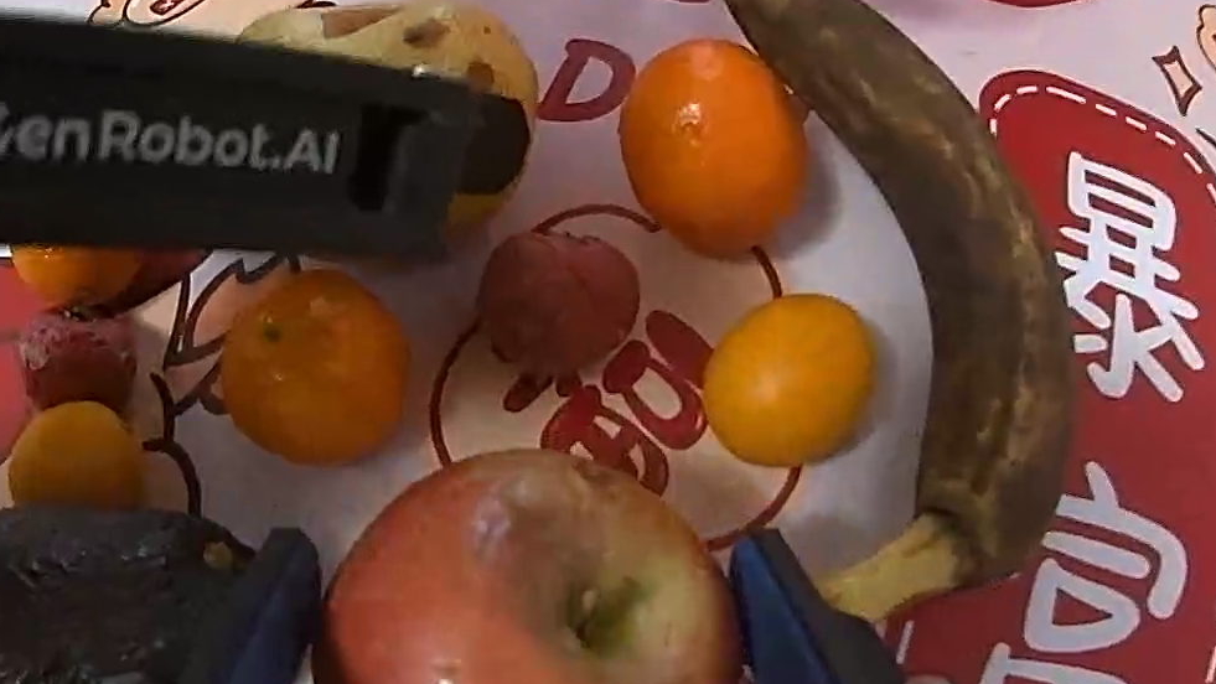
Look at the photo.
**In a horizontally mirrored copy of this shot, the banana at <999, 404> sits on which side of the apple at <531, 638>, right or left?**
Left.

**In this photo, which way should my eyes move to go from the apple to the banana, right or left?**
Right.

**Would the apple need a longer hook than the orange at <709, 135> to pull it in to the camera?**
No.

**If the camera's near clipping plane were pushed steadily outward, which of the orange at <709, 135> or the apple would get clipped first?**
The apple.

